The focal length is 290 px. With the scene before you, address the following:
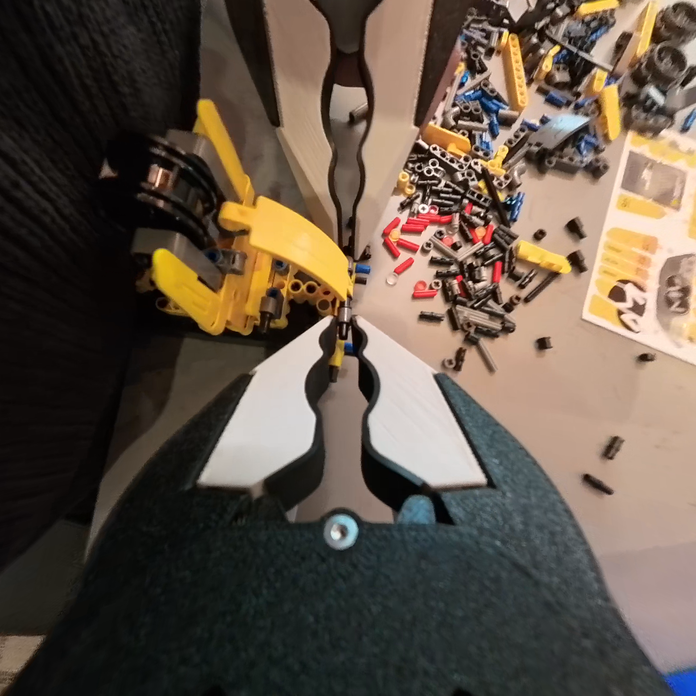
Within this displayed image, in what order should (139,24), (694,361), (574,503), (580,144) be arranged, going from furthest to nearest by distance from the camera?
(580,144) → (694,361) → (574,503) → (139,24)

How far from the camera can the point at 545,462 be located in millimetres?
189

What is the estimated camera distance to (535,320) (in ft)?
0.679

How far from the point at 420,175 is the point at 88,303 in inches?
8.63

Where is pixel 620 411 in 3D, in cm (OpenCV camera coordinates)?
(18.4, 4.3, 19.8)

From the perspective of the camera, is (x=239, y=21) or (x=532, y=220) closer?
(x=239, y=21)

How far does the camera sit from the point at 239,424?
0.256 feet

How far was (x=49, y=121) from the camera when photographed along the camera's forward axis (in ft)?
0.259

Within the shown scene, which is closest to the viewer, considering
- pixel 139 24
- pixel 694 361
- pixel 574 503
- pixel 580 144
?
pixel 139 24

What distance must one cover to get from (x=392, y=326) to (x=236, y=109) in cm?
20.4

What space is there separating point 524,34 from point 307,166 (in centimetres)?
27.2

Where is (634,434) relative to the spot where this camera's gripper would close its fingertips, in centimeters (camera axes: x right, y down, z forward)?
(19.2, 7.2, 4.3)

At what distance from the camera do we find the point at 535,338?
204 mm

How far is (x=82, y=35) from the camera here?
0.083 metres

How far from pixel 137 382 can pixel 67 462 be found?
0.222 ft

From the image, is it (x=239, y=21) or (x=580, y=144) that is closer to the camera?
(x=239, y=21)

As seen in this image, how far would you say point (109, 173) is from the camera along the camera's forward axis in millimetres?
83

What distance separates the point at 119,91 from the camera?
3.90 inches

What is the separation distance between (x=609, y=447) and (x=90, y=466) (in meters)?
0.313

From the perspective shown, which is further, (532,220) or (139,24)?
(532,220)

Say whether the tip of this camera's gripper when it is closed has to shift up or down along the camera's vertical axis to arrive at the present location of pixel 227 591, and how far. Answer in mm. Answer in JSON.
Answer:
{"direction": "down", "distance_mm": 52}

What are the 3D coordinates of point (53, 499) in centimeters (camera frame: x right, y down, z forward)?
(-12.5, 6.4, 12.4)

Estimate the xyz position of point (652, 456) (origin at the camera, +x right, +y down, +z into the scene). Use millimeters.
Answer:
(201, 72, 193)

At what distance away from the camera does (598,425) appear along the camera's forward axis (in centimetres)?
19.5

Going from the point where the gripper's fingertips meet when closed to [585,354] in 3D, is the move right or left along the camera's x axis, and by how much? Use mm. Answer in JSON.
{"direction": "right", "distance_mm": 166}

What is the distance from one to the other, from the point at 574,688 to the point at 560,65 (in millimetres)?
380

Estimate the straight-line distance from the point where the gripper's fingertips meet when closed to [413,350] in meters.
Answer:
0.065
